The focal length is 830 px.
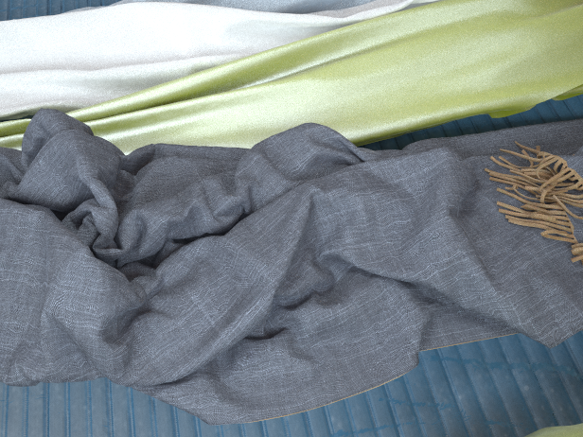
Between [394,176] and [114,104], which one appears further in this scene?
[114,104]

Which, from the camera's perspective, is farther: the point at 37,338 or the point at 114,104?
the point at 114,104

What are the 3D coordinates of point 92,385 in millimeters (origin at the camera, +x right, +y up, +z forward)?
(-258, -211, 1111)

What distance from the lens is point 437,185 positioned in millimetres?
1106

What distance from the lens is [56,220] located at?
3.35 ft

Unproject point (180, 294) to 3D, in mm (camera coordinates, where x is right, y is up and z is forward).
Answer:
(-135, -90, 1029)

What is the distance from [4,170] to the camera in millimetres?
1164

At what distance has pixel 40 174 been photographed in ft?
3.59

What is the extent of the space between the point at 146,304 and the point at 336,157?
0.33m

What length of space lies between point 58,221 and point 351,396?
1.39 feet

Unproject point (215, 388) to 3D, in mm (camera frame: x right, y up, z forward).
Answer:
(-89, -190, 999)

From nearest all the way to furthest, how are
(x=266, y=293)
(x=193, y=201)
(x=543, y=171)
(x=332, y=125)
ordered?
(x=266, y=293) < (x=193, y=201) < (x=543, y=171) < (x=332, y=125)

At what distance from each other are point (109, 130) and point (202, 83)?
0.55 ft

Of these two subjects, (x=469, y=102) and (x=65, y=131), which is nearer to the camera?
(x=65, y=131)

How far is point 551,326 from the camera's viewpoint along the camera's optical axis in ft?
3.45

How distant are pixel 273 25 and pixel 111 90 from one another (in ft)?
0.99

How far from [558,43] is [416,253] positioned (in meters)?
0.49

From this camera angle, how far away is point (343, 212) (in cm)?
110

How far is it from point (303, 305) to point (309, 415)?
0.14 meters

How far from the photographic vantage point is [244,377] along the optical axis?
3.34ft

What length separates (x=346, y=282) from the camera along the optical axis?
108 cm

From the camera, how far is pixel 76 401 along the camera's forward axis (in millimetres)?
1098

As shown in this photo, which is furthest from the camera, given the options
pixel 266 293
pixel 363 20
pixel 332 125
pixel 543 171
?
pixel 363 20
